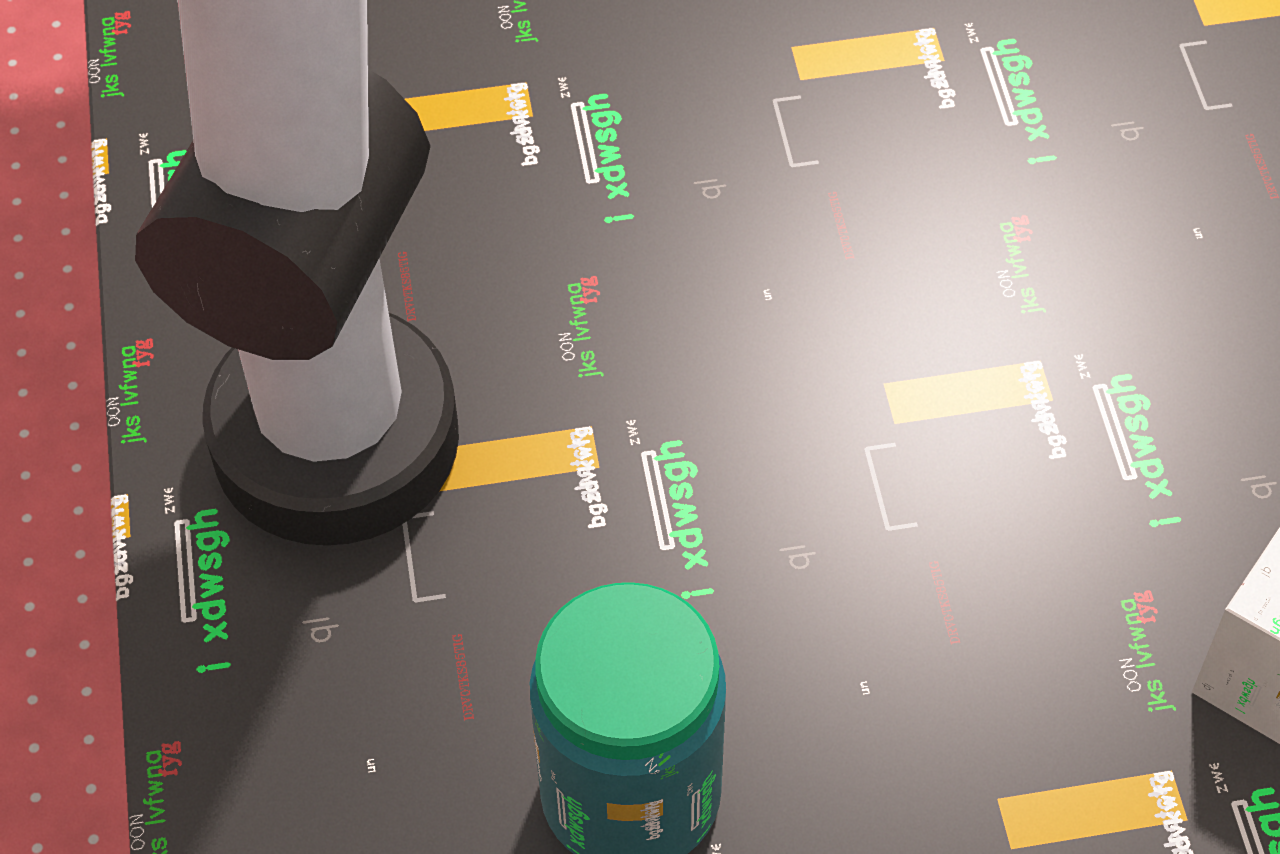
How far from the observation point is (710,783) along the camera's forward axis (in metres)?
0.884

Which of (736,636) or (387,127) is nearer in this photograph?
(387,127)

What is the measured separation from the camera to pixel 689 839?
905 mm

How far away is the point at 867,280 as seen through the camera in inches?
42.27

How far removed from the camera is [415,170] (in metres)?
0.895

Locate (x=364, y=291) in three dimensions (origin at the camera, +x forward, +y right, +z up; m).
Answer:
(0.910, -0.106, 0.052)

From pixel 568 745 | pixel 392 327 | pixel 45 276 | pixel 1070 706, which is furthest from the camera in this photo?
pixel 45 276

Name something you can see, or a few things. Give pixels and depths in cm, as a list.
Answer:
- jar [628, 722]: 82.8 cm

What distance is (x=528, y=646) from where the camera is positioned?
3.191ft

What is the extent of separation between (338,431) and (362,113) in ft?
0.577

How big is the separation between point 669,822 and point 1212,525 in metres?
0.281

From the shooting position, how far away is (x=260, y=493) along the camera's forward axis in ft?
3.201

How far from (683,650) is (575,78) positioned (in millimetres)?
391

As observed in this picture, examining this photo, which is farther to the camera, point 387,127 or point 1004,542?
point 1004,542

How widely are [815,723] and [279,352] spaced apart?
261mm

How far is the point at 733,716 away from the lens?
3.131 feet

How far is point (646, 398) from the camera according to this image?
1.039 meters

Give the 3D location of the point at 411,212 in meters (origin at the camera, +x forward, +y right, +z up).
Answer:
(1.098, -0.106, 0.099)
